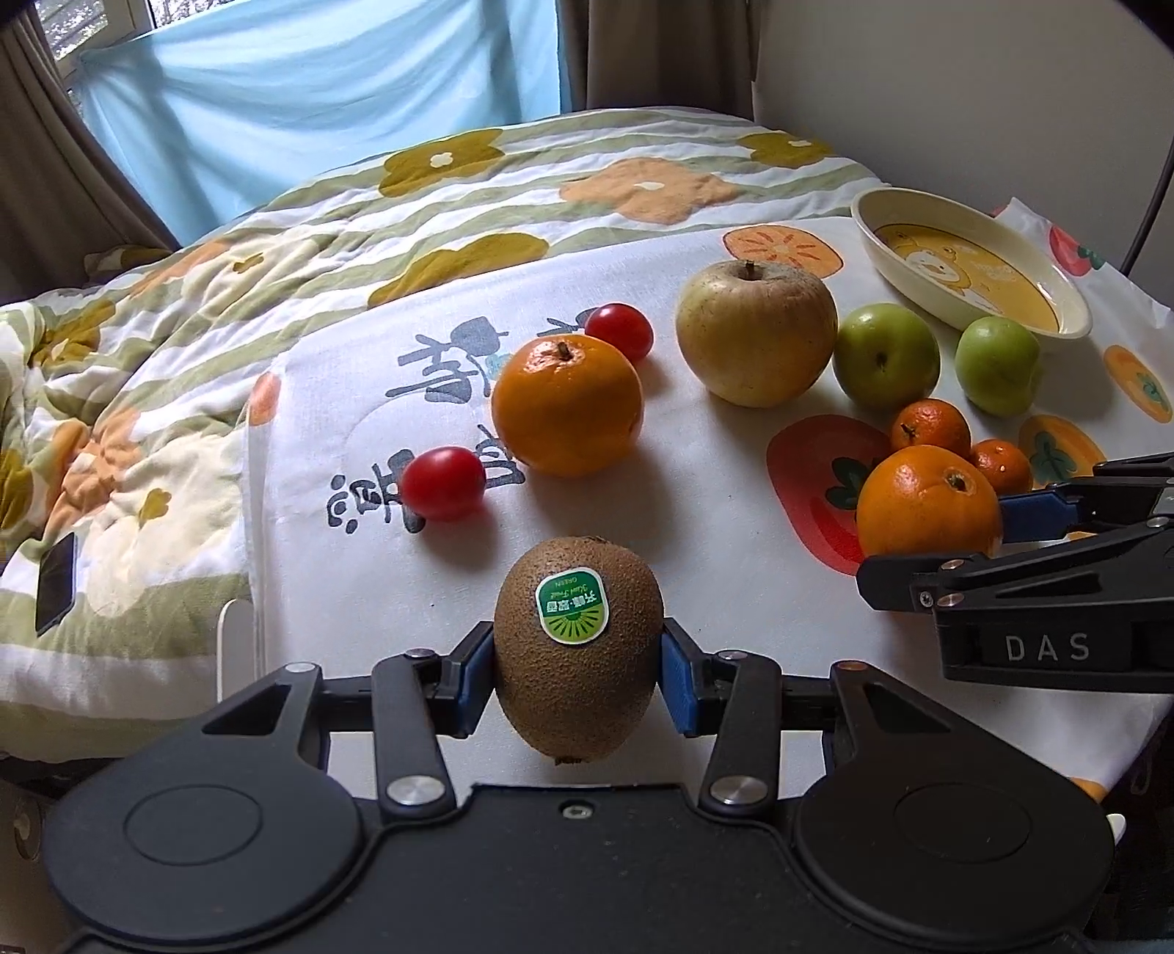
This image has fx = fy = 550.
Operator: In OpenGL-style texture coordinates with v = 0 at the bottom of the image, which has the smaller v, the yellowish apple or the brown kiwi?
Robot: The brown kiwi.
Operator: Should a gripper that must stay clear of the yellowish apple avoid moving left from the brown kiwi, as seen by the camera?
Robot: No.
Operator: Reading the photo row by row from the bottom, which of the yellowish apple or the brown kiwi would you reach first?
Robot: The brown kiwi.
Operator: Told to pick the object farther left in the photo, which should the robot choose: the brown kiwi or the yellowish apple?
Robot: The brown kiwi.
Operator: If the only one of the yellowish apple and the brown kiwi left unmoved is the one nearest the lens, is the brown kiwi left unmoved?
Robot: Yes.
